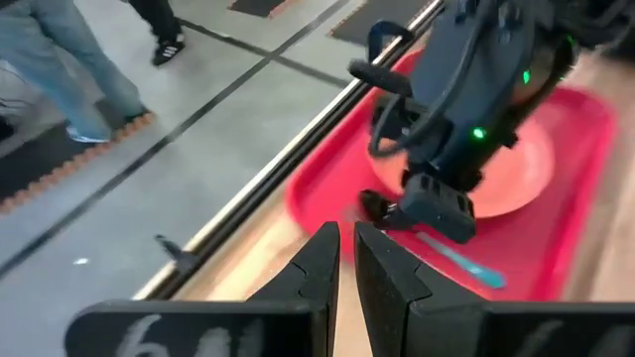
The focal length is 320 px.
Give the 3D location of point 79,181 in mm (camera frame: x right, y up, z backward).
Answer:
(-1335, -3, -1770)

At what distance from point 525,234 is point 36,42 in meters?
2.000

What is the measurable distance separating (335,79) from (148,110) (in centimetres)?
123.7

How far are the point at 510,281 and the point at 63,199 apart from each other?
207.9cm

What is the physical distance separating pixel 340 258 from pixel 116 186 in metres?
1.714

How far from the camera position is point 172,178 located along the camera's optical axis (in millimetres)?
1704

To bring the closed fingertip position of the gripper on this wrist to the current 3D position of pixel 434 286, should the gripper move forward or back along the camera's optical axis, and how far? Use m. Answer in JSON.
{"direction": "back", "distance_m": 0.046}

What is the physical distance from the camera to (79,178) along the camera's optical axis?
5.880 ft

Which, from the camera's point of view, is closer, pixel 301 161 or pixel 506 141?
pixel 506 141

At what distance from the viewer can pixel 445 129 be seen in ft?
0.830

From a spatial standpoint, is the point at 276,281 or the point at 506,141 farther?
the point at 506,141

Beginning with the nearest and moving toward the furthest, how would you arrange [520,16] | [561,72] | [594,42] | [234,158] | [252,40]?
[520,16] < [594,42] < [561,72] < [234,158] < [252,40]

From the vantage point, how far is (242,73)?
2245mm

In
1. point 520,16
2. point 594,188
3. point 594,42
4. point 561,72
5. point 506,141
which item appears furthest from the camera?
point 594,188

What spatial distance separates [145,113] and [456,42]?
226.1cm

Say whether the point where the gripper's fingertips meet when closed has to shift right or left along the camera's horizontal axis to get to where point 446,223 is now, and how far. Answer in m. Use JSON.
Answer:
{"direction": "right", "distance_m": 0.083}

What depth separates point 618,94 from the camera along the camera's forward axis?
1.762ft

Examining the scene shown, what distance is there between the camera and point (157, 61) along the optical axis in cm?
243.5

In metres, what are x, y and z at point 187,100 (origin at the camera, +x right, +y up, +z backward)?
(-0.884, 0.539, -2.131)

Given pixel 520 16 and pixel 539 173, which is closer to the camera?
pixel 520 16

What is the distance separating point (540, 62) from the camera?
7.58 inches

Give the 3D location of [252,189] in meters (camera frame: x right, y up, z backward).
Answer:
(-0.102, -0.013, -0.486)

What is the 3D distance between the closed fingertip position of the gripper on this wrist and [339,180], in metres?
0.385

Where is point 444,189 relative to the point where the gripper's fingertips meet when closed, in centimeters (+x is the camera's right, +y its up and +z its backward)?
(8.4, 1.3, -13.5)

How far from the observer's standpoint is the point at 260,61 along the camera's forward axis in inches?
90.75

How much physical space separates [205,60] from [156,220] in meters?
1.410

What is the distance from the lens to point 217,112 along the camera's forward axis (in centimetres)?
200.6
